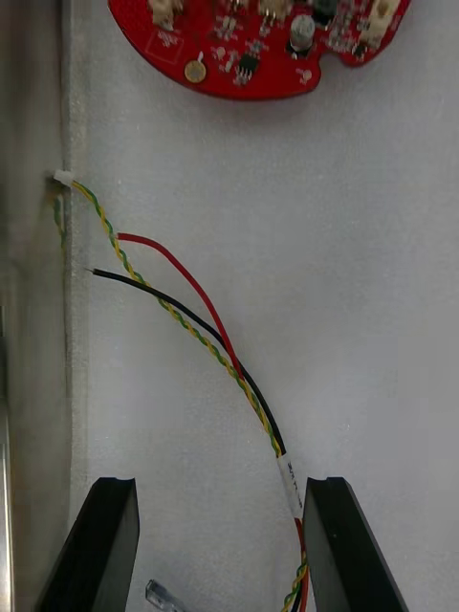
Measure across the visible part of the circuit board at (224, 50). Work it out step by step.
Physical size ~ 6.8 cm
Edges: (137, 50), (382, 50)
Size in pixels = 382 - 137 = 245 px
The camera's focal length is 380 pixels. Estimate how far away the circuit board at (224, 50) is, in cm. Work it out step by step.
Distance = focal length * physical size / size in pixels = 380 * 6.8 / 245 = 10.5 cm
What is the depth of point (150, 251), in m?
0.132
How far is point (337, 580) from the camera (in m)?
0.073
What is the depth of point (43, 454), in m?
0.137
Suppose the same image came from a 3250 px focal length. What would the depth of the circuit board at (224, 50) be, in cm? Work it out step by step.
Distance = focal length * physical size / size in pixels = 3250 * 6.8 / 245 = 90.2 cm
